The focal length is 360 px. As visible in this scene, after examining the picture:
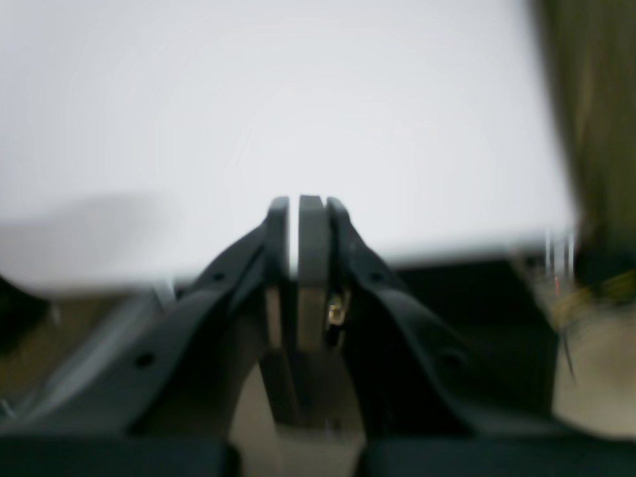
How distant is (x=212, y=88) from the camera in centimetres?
19.4

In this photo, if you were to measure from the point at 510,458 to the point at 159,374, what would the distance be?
0.050 meters

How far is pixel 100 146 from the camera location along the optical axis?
213 mm

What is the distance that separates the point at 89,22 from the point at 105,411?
0.214 m

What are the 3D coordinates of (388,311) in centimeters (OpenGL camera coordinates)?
(1.5, -1.5, -7.6)

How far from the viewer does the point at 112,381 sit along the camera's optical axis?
5.7 centimetres

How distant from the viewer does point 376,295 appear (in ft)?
0.263

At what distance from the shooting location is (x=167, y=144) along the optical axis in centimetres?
20.9

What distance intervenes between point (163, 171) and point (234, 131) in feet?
0.171

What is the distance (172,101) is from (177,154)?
29mm

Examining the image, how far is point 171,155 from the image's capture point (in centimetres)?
21.1

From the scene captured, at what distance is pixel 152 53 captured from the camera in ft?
0.620

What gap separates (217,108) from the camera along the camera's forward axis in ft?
0.649

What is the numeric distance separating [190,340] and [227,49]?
16.9cm

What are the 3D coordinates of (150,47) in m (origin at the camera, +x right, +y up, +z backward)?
(-0.090, 0.102, -0.188)

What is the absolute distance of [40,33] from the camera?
19.0 cm

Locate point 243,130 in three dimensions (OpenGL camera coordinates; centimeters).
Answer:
(-4.2, 6.1, -20.1)
